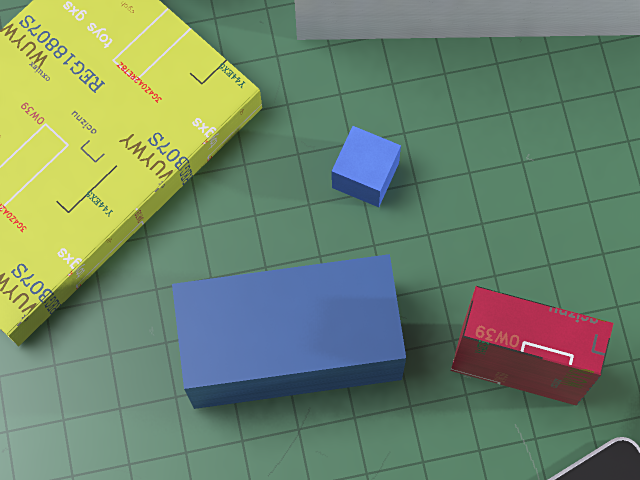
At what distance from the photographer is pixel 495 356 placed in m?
0.796

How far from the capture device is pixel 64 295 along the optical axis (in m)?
0.865

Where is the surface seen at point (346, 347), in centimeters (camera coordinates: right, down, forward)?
(1.4, 5.6, 80.4)

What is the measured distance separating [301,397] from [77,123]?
0.200 metres

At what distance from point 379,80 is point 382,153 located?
0.209ft

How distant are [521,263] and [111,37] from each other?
26.9 centimetres

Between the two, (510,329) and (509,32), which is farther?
(509,32)

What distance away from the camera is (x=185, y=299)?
2.665 ft

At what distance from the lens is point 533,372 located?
80.6cm

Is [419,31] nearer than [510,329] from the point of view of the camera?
No

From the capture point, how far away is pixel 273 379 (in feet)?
2.648

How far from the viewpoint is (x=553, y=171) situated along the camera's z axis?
891 millimetres

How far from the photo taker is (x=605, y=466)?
834 mm

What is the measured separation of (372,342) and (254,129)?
166mm

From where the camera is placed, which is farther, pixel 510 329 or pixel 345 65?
pixel 345 65

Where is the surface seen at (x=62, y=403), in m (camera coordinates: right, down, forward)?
(-0.143, 0.091, 0.855)

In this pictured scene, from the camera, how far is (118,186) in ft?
2.827

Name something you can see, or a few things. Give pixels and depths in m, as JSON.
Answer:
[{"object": "box", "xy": [531, 346], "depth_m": 0.775}]
